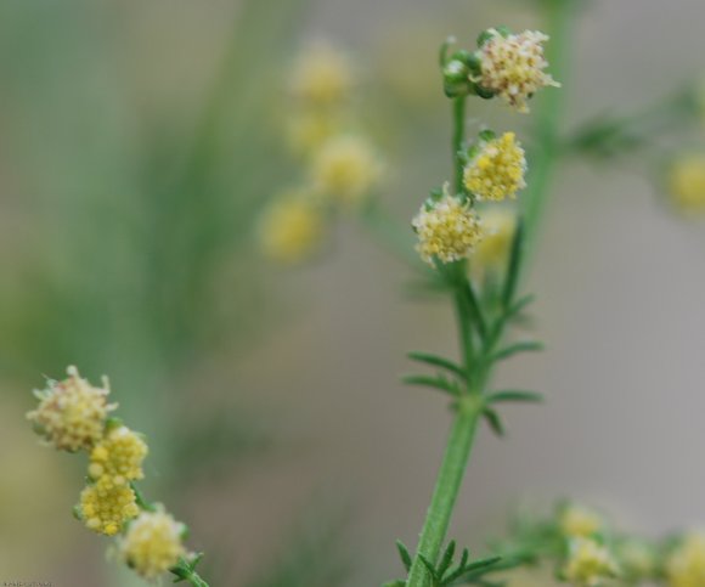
Which is closer to the camera if you compare the narrow green leaf at column 513, row 265 and the surface at column 174, row 500?
Answer: Pretty sure it's the narrow green leaf at column 513, row 265.
Depth estimate for the pale yellow flower cluster at column 321, row 158, please. [inches]
Answer: I'd estimate 3.5 inches.
Is the surface at column 75, row 60 less than 3 inches away from where the picture was taken? (Y/N)
Answer: N.
Q: distance between the pale yellow flower cluster at column 321, row 158 and the surface at column 174, row 500? [inches]
Answer: It's about 1.1 inches.
Judging by depth only, is the surface at column 495, row 43 nearer to the viewer than the surface at column 159, row 356? (Y/N)
Answer: Y.
I'm wondering how far the narrow green leaf at column 513, row 265 is from the surface at column 159, row 356. [inches]
Answer: 1.7 inches or so.
How far do you reckon the surface at column 75, row 60 is from the surface at column 495, row 43? [inches]
Answer: My estimate is 2.5 inches.
